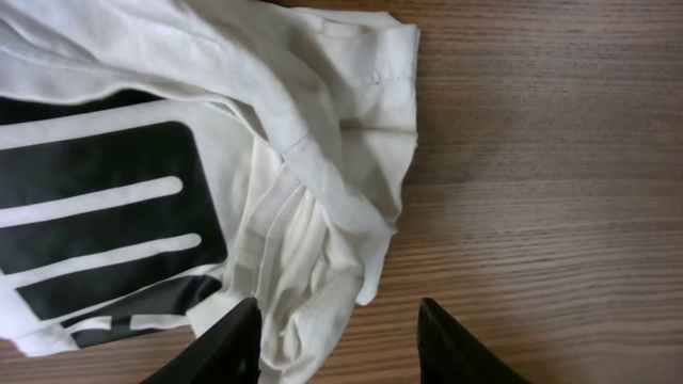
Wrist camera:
The lateral offset of the T-shirt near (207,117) from the gripper fingertips is 6.7 cm to the left.
The gripper's remaining advance to be level with the T-shirt is 10.1 cm.
